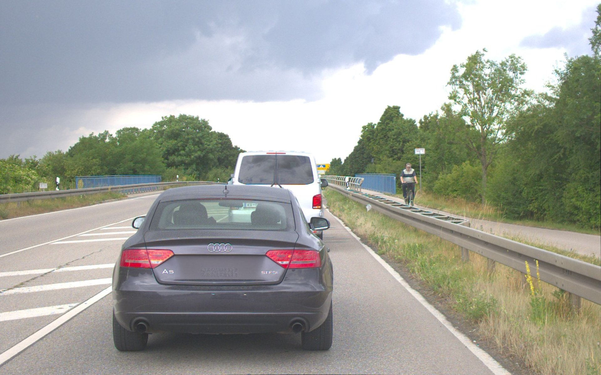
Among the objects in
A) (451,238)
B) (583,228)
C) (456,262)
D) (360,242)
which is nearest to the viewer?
(456,262)

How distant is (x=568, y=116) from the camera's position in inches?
1183

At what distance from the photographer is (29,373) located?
26.7 feet

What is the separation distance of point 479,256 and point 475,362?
741 cm

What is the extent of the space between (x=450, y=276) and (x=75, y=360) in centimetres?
633

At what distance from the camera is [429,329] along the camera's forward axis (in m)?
10.5

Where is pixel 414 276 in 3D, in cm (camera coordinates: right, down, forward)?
(171, 136, 1581)

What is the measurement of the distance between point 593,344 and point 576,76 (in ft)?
69.1

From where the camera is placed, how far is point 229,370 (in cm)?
830

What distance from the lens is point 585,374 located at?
731 cm

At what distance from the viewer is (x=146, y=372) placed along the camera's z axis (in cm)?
820

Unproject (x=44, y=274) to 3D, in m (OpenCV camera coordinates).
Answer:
(-3.79, 1.34, 16.03)

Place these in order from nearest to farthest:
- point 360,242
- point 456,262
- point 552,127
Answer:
point 456,262 < point 360,242 < point 552,127

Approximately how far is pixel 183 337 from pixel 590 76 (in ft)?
68.3

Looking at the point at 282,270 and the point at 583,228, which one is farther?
the point at 583,228

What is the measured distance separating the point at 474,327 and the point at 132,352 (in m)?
3.74

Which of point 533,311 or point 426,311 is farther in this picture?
point 426,311

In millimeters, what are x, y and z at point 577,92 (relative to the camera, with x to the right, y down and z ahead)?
(7951, -2606, 30592)

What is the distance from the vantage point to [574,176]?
31.2 metres

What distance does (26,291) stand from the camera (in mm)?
13667

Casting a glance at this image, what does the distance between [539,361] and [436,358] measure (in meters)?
1.04

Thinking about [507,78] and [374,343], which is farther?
[507,78]

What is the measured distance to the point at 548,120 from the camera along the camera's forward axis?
31.2 m
